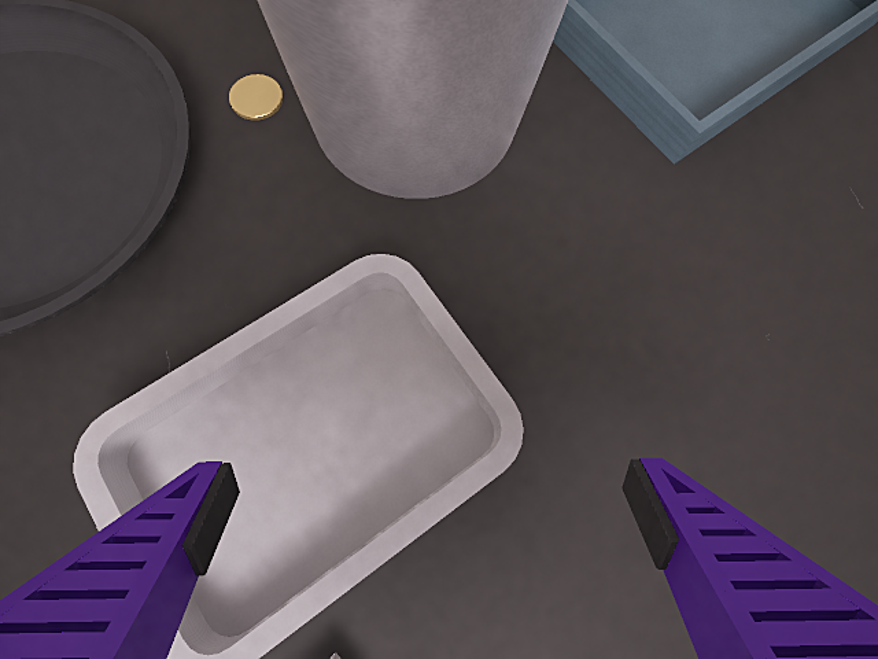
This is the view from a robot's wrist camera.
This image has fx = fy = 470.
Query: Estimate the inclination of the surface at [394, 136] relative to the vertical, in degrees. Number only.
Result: 4
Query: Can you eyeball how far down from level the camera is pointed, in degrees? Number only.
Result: 73
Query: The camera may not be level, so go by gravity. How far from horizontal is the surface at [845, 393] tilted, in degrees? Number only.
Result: 0
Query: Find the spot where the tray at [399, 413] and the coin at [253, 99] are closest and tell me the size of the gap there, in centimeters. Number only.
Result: 7.9
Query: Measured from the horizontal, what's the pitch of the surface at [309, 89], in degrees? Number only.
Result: 85
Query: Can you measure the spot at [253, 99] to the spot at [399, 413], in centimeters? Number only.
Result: 13.6
